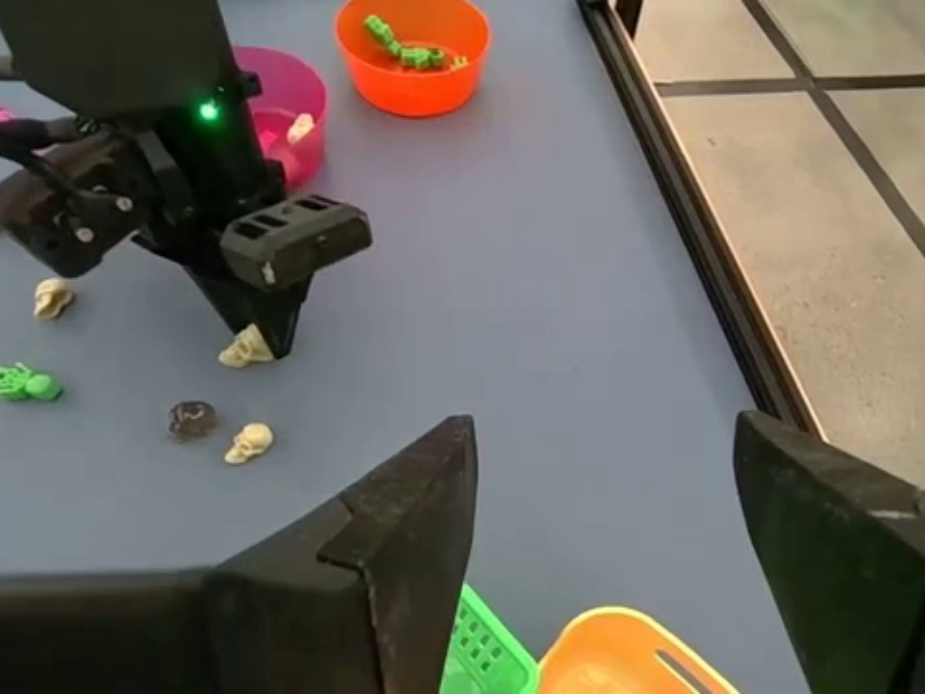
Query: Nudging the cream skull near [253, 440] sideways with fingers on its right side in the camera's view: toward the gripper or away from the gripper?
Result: Away from the gripper
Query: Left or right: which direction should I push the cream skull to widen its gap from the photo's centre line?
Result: Left
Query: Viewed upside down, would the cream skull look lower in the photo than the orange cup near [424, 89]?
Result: No
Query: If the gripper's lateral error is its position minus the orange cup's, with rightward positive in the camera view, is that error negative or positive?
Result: Positive
